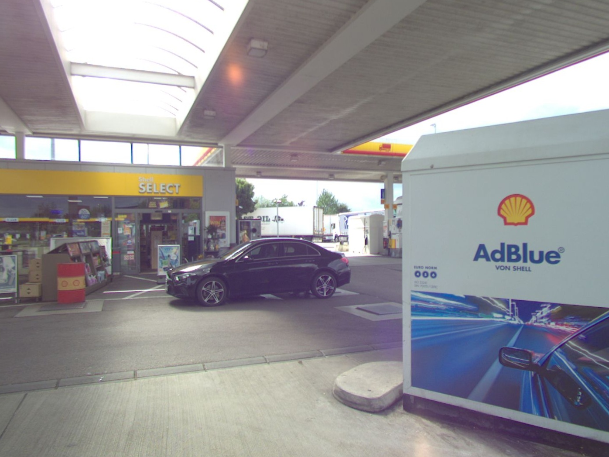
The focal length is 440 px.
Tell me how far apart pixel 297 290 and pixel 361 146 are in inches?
442

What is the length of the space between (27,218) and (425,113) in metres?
25.9

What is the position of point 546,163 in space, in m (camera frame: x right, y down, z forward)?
(1.69, -0.44, 3.10)

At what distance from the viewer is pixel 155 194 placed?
16093mm

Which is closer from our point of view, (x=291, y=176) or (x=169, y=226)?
(x=169, y=226)

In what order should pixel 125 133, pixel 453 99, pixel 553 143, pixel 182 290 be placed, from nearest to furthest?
pixel 553 143 → pixel 453 99 → pixel 182 290 → pixel 125 133

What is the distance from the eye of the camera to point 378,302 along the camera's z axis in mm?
9833

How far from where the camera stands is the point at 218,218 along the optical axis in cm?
1691

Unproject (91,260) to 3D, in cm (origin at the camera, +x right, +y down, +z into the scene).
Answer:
(-596, 86, 1203)

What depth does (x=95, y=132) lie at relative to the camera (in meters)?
14.8

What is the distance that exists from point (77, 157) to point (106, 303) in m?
7.68

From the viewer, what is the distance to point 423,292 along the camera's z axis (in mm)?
11667

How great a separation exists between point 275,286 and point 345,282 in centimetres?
180

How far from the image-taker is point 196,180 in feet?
54.8

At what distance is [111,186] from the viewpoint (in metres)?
15.5

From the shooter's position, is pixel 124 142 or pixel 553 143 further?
pixel 124 142

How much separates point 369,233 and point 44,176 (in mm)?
18251

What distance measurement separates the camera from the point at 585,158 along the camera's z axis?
2.96 metres

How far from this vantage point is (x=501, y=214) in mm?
3266

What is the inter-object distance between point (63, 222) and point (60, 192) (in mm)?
8318

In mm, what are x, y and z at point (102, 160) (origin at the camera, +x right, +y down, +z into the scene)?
(-7378, -2411, 15669)

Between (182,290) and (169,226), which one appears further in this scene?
(169,226)

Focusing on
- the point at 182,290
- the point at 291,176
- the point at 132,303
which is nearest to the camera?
the point at 182,290
